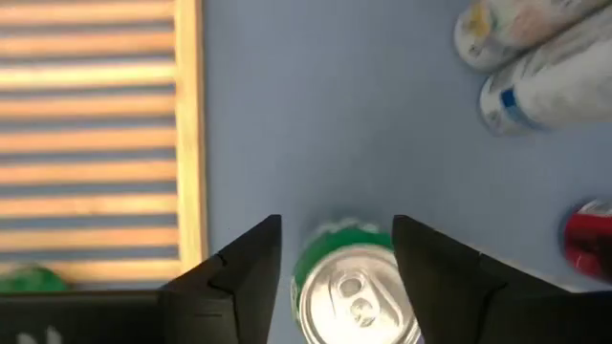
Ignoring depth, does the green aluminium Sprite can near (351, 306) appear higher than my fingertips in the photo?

No.

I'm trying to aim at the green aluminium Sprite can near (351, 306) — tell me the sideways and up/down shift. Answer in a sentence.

I'd say 0.3 inches to the right and 1.7 inches down.

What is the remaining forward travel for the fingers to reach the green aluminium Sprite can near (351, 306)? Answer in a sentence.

I'd say 0.4 inches.

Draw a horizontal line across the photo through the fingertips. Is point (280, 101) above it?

Yes.

